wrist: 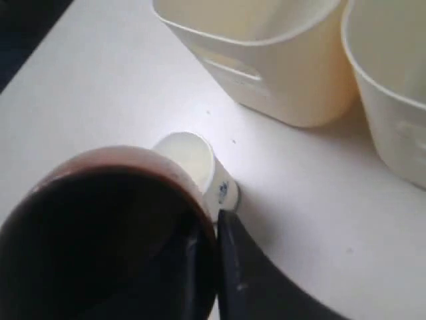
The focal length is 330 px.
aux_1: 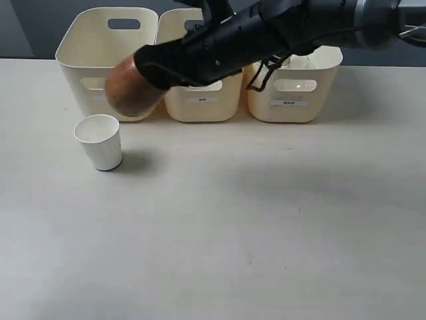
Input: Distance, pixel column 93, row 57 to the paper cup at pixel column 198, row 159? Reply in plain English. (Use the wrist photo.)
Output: It comes to 35.7 cm.
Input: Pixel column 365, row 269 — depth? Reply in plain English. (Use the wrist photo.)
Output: The depth is 26.6 cm.
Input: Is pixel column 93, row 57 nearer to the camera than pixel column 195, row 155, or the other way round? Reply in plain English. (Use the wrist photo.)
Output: Should be pixel column 195, row 155.
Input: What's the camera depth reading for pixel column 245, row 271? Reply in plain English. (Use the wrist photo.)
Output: It's 7.8 cm away.
